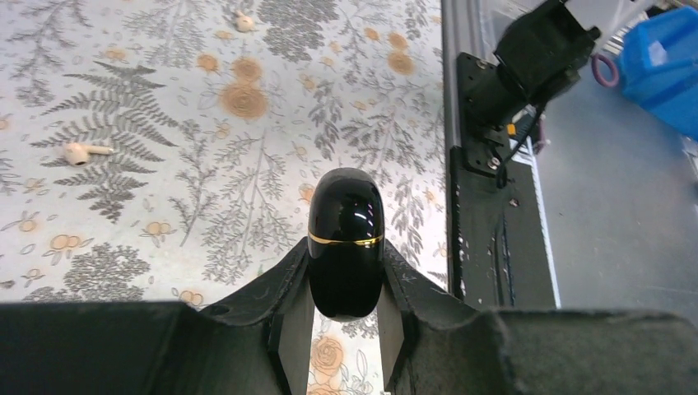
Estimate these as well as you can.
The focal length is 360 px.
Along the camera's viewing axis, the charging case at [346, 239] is 9.4 cm out.
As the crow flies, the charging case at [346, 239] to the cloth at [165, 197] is 24.9 cm.
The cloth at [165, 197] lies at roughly 29.0 cm from the camera.
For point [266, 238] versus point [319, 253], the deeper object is point [266, 238].
